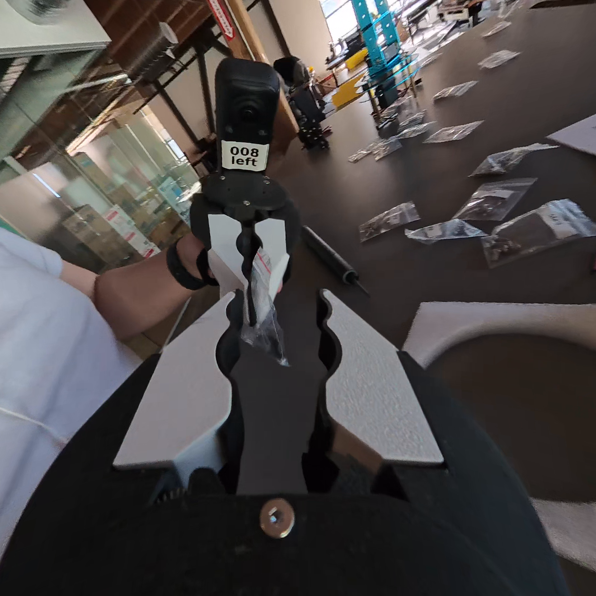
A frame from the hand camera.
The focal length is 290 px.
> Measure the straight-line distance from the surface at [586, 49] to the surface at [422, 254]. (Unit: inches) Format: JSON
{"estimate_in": 15.2}
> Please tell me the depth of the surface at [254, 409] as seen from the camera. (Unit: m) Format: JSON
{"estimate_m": 0.225}
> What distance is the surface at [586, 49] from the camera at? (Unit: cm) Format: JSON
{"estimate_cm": 40.0}
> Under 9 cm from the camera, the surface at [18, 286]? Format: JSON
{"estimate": false}
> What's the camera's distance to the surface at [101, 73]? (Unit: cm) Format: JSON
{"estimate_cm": 346.6}
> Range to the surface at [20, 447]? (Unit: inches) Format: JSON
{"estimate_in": 6.7}
